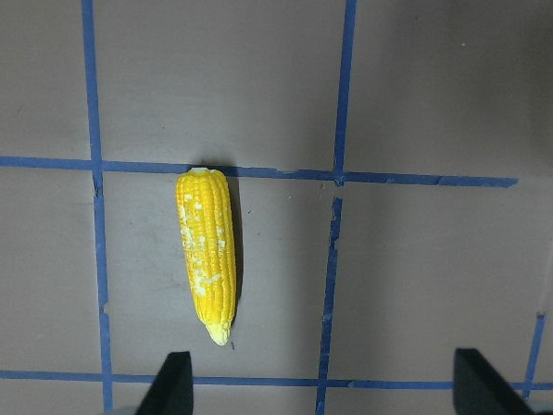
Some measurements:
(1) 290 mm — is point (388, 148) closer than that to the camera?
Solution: no
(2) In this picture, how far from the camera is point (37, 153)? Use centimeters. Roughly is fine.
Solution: 43 cm
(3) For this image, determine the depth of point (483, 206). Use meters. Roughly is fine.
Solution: 0.44 m
